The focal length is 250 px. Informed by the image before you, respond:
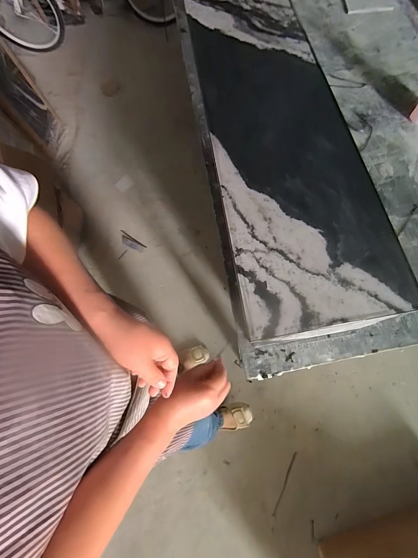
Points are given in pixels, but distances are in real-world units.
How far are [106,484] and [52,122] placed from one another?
1.889m

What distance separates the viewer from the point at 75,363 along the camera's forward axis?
0.276 m

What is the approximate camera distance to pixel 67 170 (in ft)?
5.307

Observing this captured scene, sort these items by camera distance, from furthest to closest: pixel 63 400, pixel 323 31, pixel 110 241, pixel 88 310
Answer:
pixel 110 241
pixel 323 31
pixel 88 310
pixel 63 400

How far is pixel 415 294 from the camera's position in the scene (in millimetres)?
324

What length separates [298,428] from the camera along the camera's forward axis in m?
1.043

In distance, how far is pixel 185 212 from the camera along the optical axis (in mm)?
1482

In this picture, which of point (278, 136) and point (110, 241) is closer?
point (278, 136)

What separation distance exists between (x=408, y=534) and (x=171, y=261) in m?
1.399

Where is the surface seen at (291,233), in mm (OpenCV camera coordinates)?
(129, -71, 380)

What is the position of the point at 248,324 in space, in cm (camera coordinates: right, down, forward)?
(5.7, 6.2, 35.0)

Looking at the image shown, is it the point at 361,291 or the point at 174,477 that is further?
the point at 174,477

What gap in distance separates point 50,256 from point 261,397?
1.039 meters

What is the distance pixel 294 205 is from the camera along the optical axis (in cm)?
39.2

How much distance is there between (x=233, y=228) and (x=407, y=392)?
3.838 feet

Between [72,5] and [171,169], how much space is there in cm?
131.0

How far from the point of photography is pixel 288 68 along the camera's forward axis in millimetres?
482

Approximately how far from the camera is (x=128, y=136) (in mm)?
1737

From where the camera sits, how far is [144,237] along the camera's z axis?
1445 mm

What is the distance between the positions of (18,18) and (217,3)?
6.521ft

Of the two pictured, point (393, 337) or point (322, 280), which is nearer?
point (322, 280)

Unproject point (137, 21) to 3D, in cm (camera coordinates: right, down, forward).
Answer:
(-54.8, -202.6, 201.0)

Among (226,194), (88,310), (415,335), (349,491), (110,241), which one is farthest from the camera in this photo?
(110,241)
